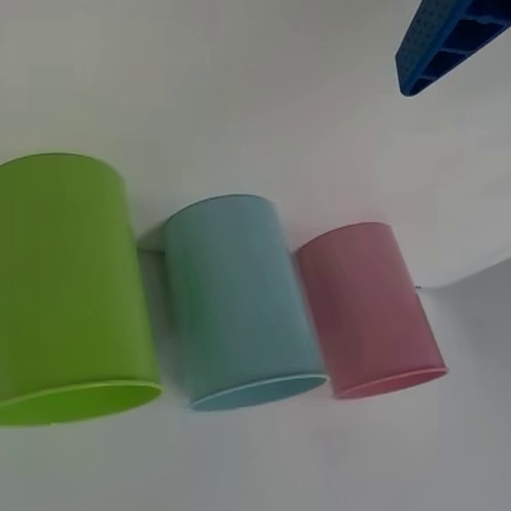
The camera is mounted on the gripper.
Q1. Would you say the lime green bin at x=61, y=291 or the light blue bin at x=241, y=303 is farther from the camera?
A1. The light blue bin

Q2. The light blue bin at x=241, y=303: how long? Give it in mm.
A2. 269 mm

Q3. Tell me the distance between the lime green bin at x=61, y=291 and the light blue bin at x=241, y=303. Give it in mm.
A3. 212 mm

